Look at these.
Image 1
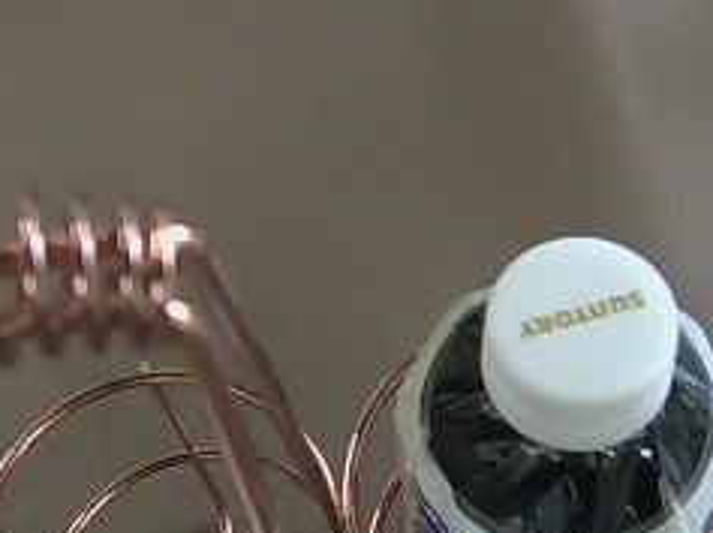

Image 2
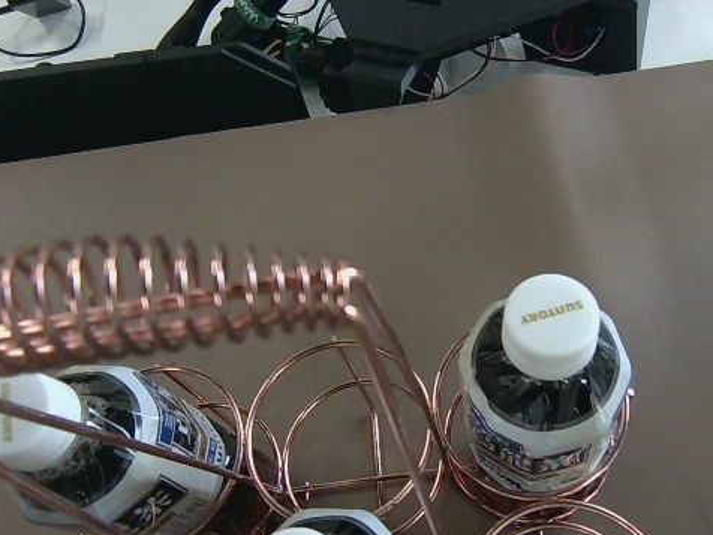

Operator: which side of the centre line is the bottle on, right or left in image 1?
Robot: Right
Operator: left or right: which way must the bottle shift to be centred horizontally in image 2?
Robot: Left
